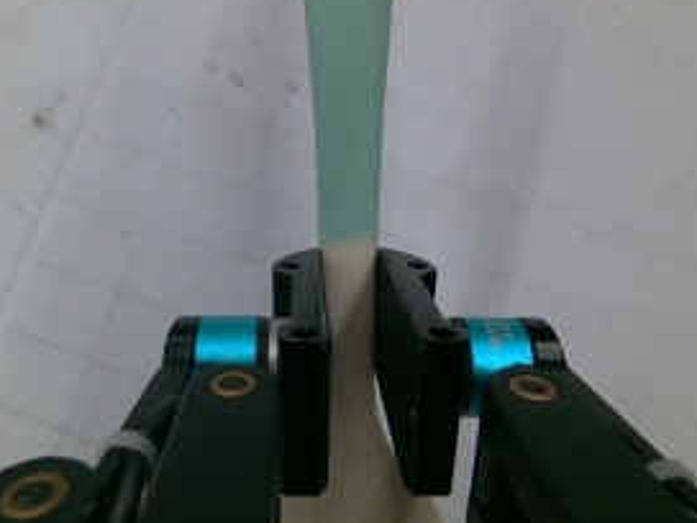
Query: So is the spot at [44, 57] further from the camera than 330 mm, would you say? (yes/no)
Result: No
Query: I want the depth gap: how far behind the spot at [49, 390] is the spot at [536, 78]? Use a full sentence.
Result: The range offset of the spot at [536, 78] beyond the spot at [49, 390] is 28 mm.
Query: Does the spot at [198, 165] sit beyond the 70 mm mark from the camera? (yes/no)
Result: Yes
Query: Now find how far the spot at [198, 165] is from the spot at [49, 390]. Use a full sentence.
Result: In the real scene, the spot at [49, 390] and the spot at [198, 165] are separated by 75 mm, point to point.
